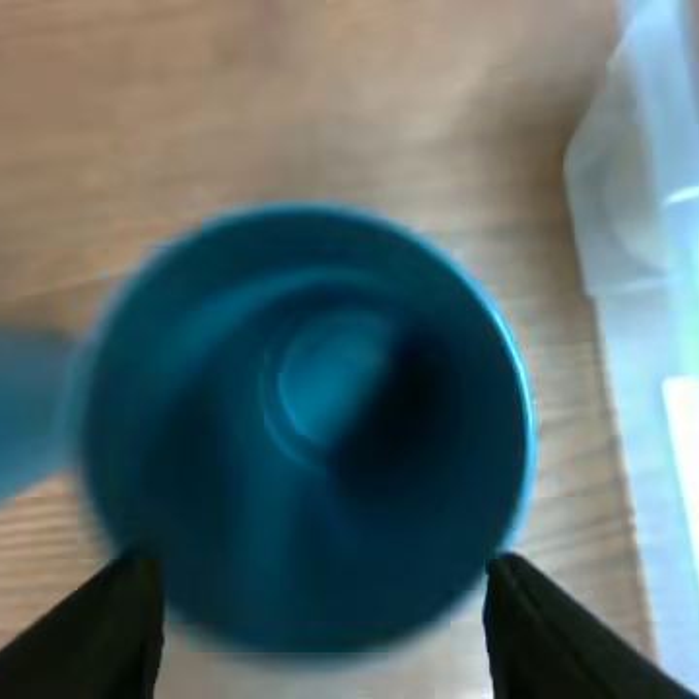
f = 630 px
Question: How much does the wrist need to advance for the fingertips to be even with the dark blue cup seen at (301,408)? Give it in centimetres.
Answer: I'd say 16.7 centimetres.

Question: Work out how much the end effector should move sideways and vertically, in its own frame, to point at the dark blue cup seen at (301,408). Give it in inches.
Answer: The gripper should go 0.4 inches left and 2.9 inches down.

